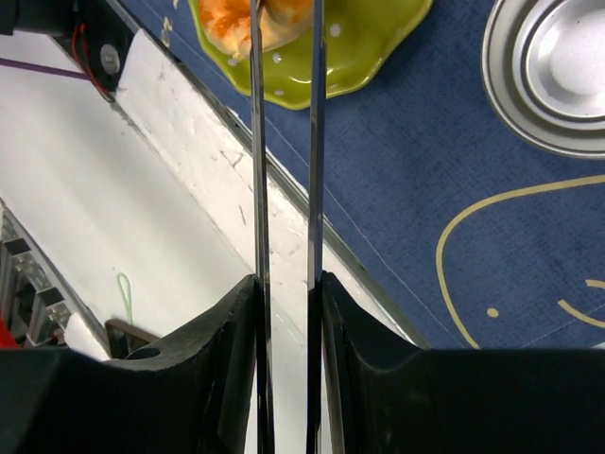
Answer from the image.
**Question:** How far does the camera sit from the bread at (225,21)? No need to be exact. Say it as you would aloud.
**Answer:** twenty-six centimetres

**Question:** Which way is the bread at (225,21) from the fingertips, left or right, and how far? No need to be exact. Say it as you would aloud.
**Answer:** five centimetres left

